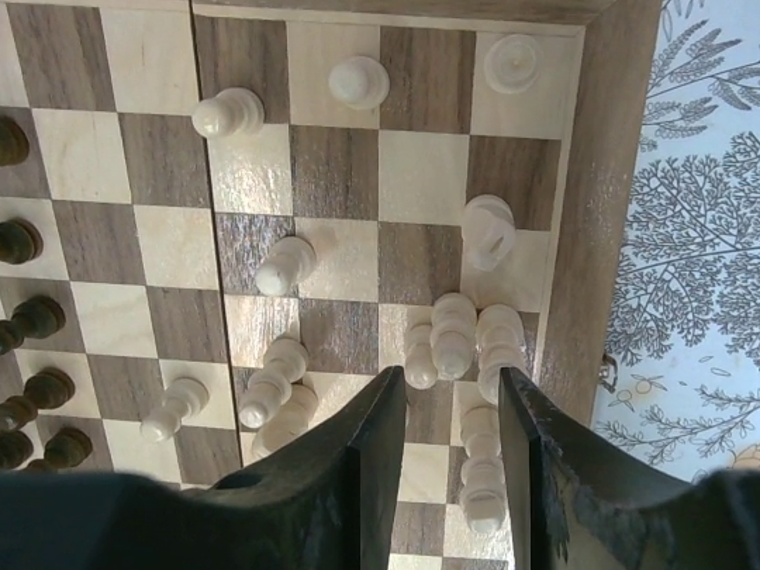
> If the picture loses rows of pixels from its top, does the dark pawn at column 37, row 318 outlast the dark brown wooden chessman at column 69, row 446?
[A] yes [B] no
B
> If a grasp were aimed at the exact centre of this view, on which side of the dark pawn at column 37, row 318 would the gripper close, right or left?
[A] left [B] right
B
